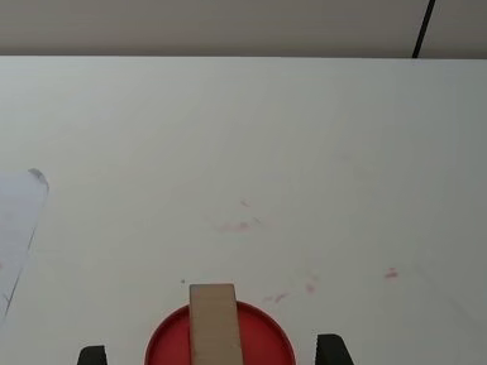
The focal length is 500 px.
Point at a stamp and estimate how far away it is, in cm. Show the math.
Pixel: (218, 351)
Opposite edges: (192, 355), (242, 353)
Size in pixels = sqrt((242 - 192)**2 + (355 - 353)**2) = 50 px
Physical size ~ 1.9 cm
Distance from the camera = focal length * physical size / size in pixels = 500 * 1.9 / 50 = 19.0 cm
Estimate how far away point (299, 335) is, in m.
0.232
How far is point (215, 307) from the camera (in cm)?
20.0
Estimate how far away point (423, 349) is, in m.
0.225
